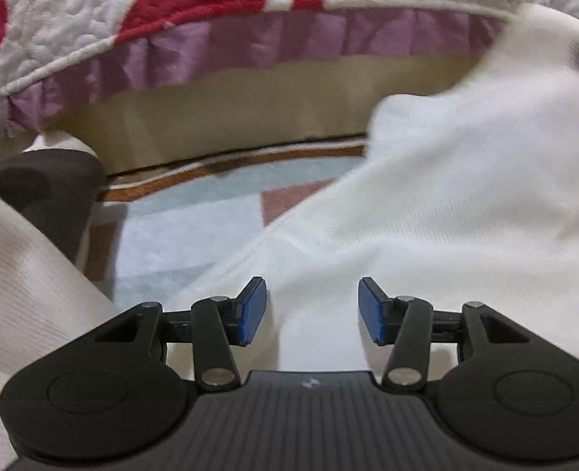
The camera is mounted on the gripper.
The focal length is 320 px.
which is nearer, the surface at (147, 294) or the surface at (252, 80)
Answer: the surface at (147, 294)
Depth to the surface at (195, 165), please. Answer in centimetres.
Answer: 31.0 centimetres
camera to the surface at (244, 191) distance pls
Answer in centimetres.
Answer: 27.3 centimetres
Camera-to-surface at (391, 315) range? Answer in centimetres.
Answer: 10.4 centimetres
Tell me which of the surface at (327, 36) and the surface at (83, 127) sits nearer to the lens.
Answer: the surface at (327, 36)
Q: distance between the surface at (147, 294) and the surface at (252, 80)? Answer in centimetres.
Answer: 20.0 centimetres
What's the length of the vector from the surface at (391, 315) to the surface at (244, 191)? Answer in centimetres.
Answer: 19.6 centimetres
